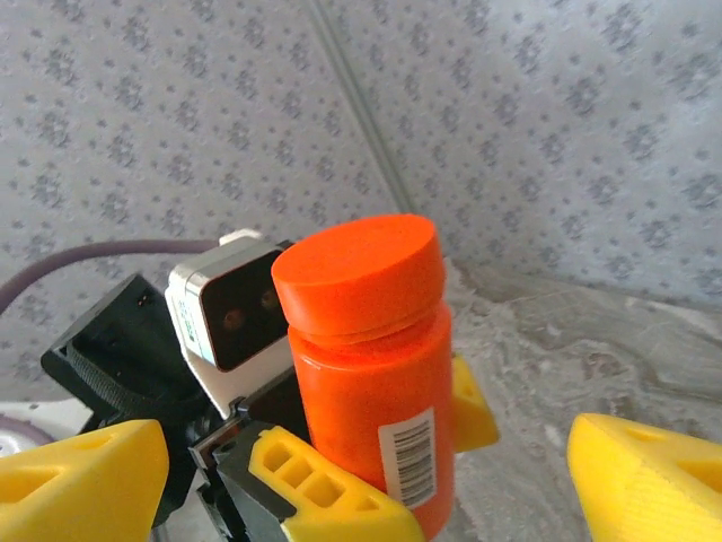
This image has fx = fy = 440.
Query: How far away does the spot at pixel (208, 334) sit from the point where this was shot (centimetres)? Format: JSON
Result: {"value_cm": 16.0}
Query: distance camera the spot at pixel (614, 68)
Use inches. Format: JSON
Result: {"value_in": 19.2}
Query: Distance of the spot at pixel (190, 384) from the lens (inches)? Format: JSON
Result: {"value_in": 8.8}
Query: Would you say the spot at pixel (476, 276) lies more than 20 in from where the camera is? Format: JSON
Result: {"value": true}
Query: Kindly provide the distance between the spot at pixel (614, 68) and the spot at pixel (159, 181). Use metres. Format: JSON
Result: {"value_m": 0.649}
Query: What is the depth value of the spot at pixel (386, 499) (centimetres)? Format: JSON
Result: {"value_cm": 12.7}
